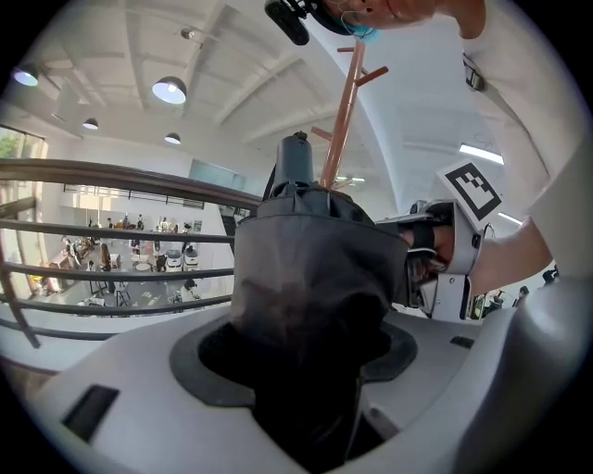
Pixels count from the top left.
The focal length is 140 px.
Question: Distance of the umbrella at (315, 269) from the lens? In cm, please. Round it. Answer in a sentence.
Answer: The umbrella at (315, 269) appears at a camera distance of 7 centimeters.

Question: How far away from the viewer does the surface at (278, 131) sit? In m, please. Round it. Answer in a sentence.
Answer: The camera sees the surface at (278, 131) at a depth of 4.48 meters.

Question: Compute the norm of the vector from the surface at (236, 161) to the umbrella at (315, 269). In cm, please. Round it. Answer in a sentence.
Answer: As the crow flies, the surface at (236, 161) to the umbrella at (315, 269) is 708 centimeters.

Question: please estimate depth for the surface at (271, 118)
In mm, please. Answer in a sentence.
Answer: The surface at (271, 118) has a depth from the camera of 3768 millimeters.

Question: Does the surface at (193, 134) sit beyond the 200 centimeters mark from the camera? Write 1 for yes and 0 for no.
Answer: 1

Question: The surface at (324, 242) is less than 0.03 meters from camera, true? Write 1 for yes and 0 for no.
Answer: 0

